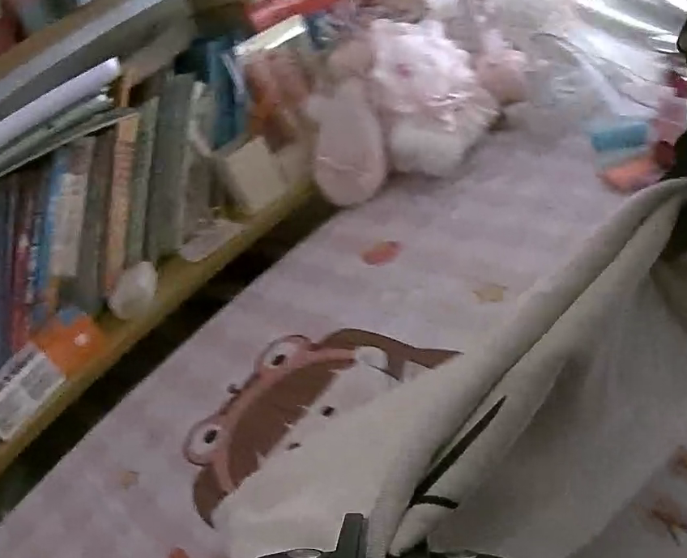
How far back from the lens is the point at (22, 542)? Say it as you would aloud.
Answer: eighteen inches
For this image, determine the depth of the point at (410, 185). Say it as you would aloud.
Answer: twenty-six inches
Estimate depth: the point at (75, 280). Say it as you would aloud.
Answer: twenty-four inches
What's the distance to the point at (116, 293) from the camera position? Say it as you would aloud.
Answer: twenty-three inches
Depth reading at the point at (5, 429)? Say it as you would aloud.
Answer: twenty inches
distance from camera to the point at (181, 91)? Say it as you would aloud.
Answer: twenty-five inches
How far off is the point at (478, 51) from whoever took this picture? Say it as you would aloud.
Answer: twenty-eight inches
